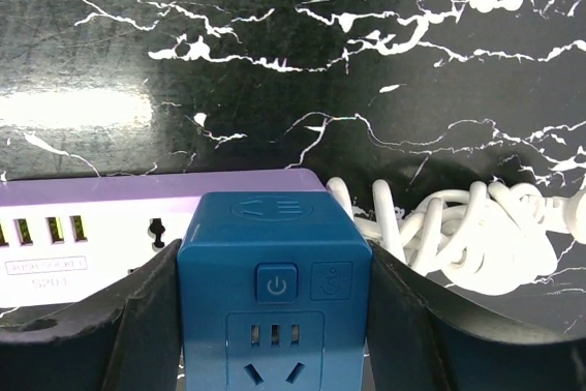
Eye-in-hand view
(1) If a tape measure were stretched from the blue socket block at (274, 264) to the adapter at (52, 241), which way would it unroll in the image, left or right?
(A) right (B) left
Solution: (B)
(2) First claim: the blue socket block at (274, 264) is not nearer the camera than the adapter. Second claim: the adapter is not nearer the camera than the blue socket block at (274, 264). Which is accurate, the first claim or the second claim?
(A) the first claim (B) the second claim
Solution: (B)
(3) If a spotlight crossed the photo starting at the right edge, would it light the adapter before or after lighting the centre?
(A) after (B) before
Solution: (A)
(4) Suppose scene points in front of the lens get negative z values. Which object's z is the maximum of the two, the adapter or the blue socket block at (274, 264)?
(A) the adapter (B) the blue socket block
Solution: (B)
